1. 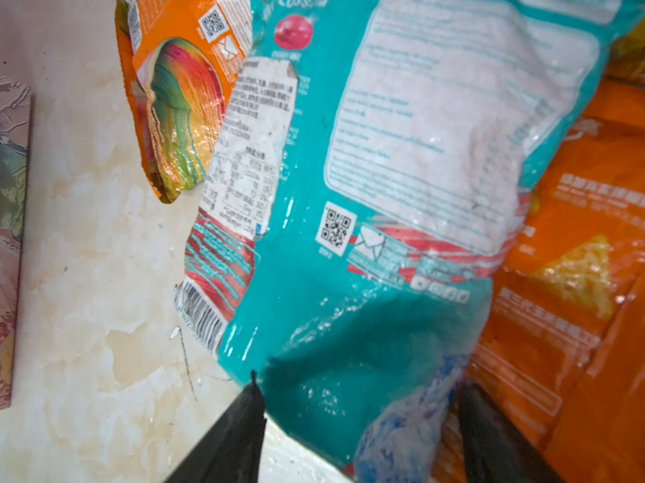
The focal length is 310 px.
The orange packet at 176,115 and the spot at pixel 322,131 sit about 0.099 meters from each other.
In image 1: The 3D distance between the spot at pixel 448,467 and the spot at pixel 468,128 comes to 0.094 meters.
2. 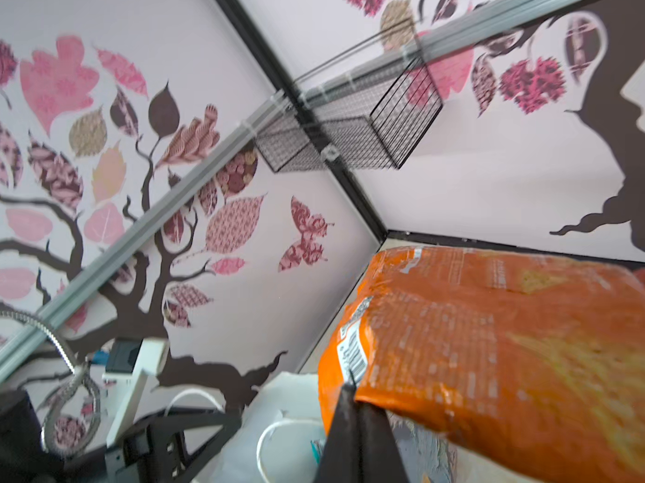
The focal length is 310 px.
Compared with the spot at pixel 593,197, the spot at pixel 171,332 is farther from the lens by 0.218 meters.
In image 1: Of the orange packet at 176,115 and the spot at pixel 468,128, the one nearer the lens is the spot at pixel 468,128.
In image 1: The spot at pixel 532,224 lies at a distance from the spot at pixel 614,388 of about 0.044 meters.
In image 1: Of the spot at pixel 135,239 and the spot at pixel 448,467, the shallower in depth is the spot at pixel 448,467.
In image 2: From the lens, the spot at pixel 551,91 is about 0.390 meters away.
